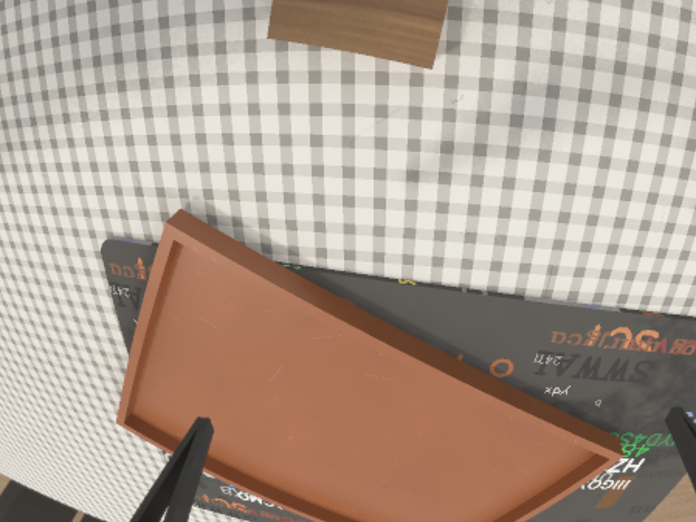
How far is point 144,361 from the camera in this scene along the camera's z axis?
20.8cm

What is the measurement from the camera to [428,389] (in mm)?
183

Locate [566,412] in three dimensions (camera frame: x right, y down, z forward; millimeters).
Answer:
(94, 67, 183)

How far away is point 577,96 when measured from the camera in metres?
0.122

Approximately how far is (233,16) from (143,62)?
0.037 meters

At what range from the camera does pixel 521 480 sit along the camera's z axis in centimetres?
20.8

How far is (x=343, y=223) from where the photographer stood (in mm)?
158

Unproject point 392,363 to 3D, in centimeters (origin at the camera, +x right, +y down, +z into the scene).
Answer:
(1.7, 4.0, 17.9)

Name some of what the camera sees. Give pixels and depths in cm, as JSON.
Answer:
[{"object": "tray", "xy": [340, 406], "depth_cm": 19.7}]

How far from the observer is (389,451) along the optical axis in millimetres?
209

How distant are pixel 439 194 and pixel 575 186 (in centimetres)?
4.4

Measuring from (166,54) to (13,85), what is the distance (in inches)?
3.18

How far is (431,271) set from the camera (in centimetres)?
16.1

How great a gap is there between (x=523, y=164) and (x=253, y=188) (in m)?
0.089

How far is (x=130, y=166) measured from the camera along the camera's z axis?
161 millimetres
